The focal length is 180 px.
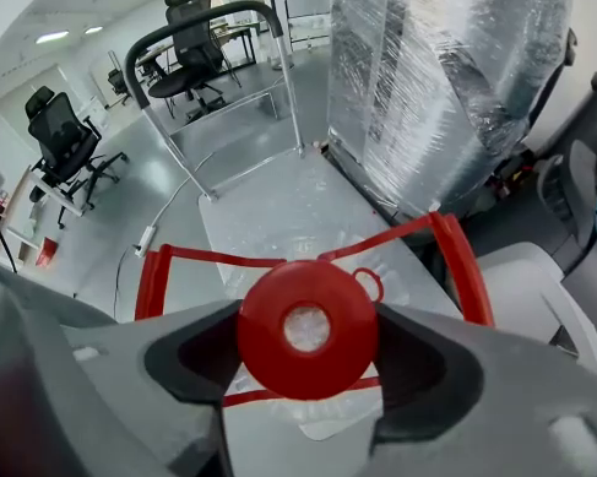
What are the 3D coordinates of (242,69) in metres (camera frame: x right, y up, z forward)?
(-0.867, 2.435, 1.999)

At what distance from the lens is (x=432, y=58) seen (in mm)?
224

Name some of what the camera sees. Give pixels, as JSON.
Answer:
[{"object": "red cap", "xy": [307, 328]}]

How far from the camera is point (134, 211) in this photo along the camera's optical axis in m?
1.141

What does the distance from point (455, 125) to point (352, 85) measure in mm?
353

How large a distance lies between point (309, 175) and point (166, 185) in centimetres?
111.3

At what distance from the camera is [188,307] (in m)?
0.829

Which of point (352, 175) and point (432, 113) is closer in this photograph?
point (432, 113)

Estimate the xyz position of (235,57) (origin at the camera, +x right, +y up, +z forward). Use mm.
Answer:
(-1070, 2894, 2098)

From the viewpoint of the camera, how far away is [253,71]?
189.8 centimetres

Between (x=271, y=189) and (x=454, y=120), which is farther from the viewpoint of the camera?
(x=271, y=189)

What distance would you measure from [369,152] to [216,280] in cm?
86.6

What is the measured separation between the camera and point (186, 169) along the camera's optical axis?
62.6cm

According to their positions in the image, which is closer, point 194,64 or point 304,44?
point 194,64

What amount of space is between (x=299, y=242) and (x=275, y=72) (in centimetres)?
237.3

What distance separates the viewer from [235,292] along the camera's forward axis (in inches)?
25.12

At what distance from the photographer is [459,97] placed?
9.56 inches

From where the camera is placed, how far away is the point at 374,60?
0.338m
